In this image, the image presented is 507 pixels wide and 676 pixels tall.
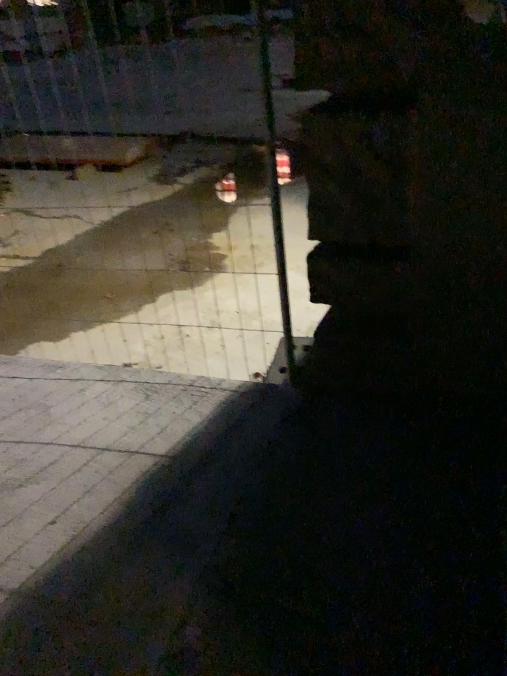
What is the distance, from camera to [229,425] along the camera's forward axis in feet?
7.36

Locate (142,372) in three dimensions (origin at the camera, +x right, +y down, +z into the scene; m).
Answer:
(-0.53, 0.20, 2.71)

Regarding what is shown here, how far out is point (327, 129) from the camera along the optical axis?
1862mm

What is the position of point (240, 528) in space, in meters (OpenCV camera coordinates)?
(-0.04, 0.63, 1.78)

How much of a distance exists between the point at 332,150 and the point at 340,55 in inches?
11.4

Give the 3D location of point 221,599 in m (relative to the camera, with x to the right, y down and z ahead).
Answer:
(-0.09, 0.75, 1.57)

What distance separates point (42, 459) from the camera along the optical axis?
7.27 ft

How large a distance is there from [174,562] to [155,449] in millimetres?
548

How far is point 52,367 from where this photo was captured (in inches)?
112

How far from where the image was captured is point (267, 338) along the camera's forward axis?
3477 millimetres

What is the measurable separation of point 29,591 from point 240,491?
71 cm

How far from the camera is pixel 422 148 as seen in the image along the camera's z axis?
173 cm

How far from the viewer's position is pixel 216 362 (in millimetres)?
3225

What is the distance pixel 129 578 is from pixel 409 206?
4.78 feet

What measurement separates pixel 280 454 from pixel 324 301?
2.03 ft

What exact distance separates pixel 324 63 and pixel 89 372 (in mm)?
1754

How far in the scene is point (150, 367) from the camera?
3.12 m

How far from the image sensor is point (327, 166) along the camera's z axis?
191 centimetres
